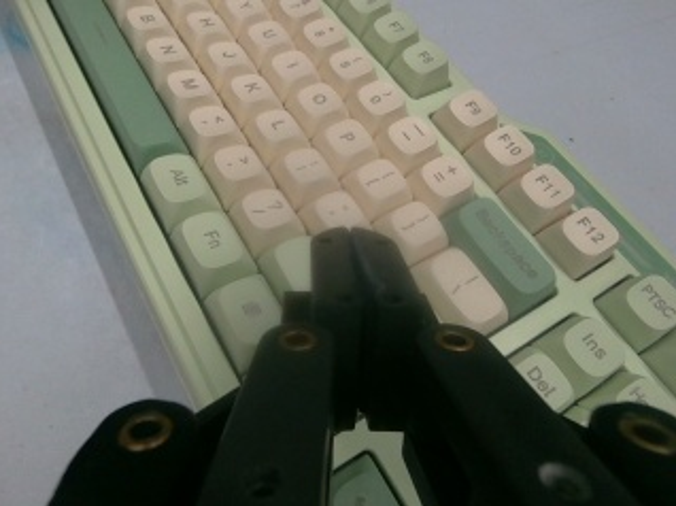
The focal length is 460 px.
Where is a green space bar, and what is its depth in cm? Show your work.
Location: (134, 111)
Endpoints: (94, 88), (139, 66)
Size in pixels = √((139 - 94)² + (88 - 66)²) = 50 px
True size ≈ 1.7 cm
Depth = focal length × true size / size in pixels = 460 × 1.7 / 50 = 15.6 cm
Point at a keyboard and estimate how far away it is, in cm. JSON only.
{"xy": [277, 120], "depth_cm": 15.3}
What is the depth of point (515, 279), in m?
0.131
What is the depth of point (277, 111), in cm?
15.5
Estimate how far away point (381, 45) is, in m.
0.177
